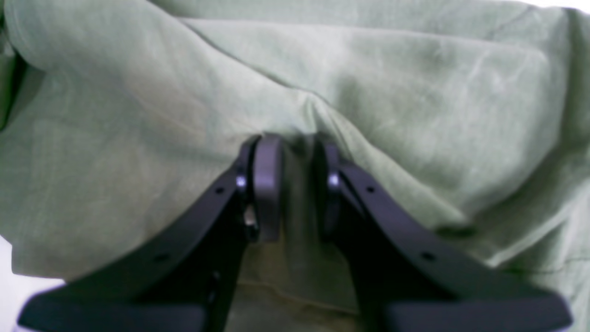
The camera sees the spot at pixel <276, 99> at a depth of 10 cm.
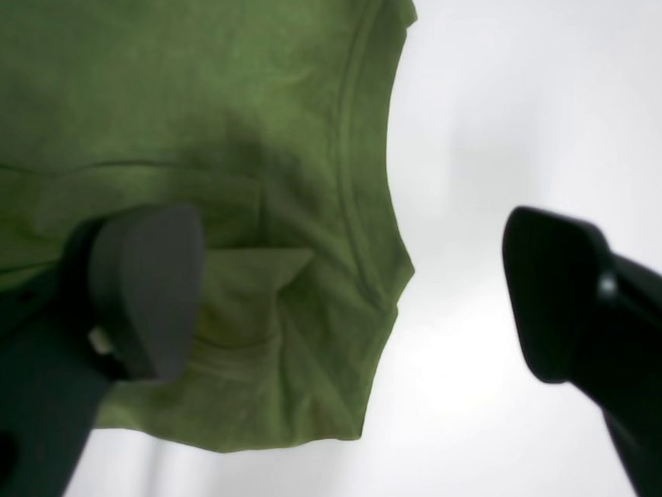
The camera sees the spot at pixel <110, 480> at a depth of 21 cm.
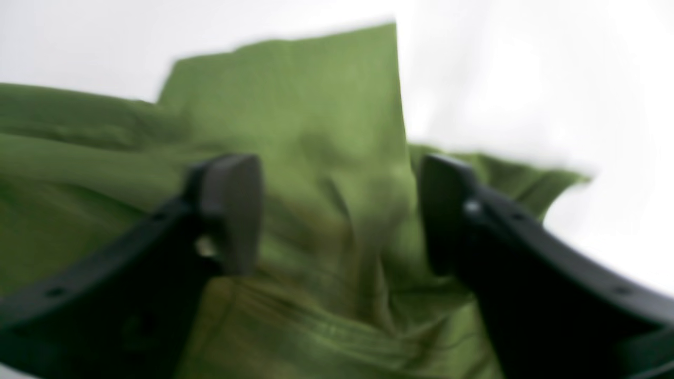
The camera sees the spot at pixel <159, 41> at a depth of 22 cm.
